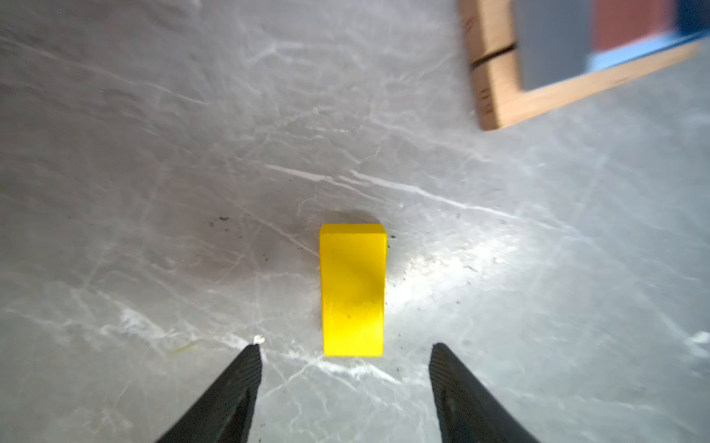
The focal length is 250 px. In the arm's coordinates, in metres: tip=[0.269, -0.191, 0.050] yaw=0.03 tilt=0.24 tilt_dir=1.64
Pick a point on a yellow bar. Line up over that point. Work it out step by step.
Yellow bar: at (352, 291)
Going straight down, the gripper lands at: (344, 317)
Offset right in the image ≈ 0.003 m
Offset up in the image ≈ 0.014 m
Image right, in the arm's axes = (cos(yaw), sin(yaw)) = (cos(0.03), sin(0.03)) = (1.000, 0.030)
Image up, in the arm's axes = (-sin(yaw), cos(yaw)) = (-0.030, 1.000)
Move = offset right · image right + offset up · image up = 0.003 · (1.000, 0.030) + 0.014 · (-0.030, 1.000) = (0.003, 0.014) m
Target = tip + move = (0.269, -0.191) + (0.003, 0.014) = (0.272, -0.177) m
Distance to move = √(0.003² + 0.014²) = 0.014 m
Lined up before moving (within 0.02 m)? 0.014 < 0.02, so yes
